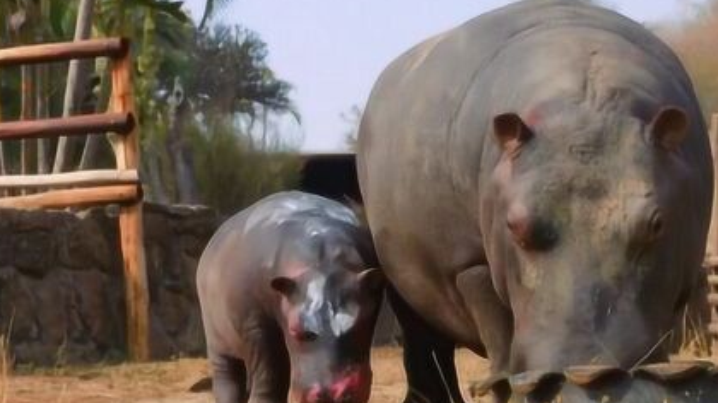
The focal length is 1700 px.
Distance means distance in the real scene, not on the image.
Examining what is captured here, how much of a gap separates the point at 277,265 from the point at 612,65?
5.27 ft

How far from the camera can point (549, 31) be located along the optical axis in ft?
16.6

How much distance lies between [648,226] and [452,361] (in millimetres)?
2056

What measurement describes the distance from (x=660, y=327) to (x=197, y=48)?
28.5 meters

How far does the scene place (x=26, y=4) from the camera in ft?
54.6

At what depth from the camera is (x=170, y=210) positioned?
11545 millimetres

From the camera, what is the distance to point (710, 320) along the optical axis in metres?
11.6

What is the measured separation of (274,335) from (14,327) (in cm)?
439

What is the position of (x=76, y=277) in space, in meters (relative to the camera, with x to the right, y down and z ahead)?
(-1.72, 0.46, 10.36)

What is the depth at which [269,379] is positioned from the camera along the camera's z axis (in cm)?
588

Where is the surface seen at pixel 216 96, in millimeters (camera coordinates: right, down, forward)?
(-2673, -1969, 31965)

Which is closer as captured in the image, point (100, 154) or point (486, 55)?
point (486, 55)

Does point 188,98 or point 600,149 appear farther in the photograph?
point 188,98

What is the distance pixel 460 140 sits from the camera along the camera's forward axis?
16.3ft

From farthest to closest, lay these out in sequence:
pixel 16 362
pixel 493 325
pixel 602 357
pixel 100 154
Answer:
1. pixel 100 154
2. pixel 16 362
3. pixel 493 325
4. pixel 602 357

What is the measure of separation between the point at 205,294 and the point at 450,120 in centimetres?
158

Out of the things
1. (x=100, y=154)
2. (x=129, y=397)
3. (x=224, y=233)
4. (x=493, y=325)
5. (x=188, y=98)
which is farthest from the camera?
(x=188, y=98)

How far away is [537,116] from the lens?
14.7ft

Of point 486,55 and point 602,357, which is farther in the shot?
point 486,55

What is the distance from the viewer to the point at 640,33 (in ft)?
17.0

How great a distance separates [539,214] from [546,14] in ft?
3.95

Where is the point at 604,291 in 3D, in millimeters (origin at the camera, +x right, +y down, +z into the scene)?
(608, 222, 4182)

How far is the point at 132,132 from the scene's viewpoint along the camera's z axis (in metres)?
10.3
